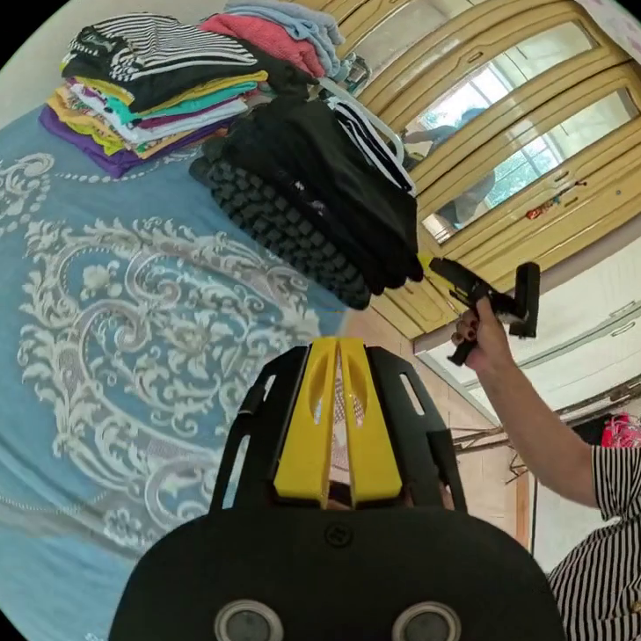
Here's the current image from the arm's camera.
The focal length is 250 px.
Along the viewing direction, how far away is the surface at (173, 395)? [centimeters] 23 centimeters
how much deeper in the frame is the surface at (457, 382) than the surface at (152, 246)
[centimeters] 146 centimeters
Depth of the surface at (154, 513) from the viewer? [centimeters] 16 centimeters
